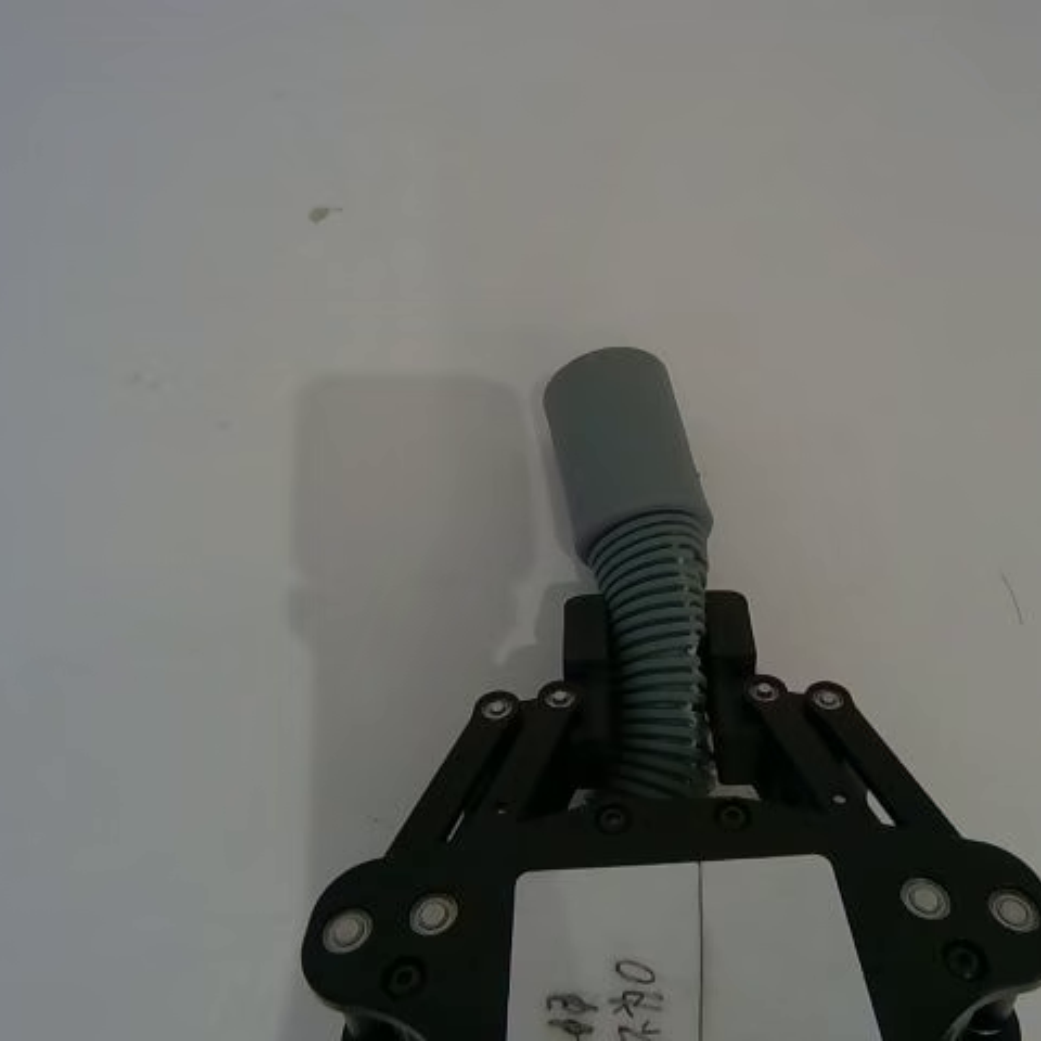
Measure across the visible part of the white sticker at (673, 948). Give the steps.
Actual size ≈ 3.9 cm
Edge pixels: (512, 948), (853, 948)
Size in pixels = 853 - 512 = 341 px
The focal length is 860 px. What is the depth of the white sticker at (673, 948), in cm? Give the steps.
Depth = focal length × actual size / size in pixels = 860 × 3.9 / 341 = 9.8 cm
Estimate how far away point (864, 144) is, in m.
0.265
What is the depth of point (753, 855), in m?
0.109
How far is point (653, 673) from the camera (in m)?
0.162
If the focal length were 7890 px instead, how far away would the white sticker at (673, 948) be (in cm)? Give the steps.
Depth = focal length × actual size / size in pixels = 7890 × 3.9 / 341 = 90.2 cm
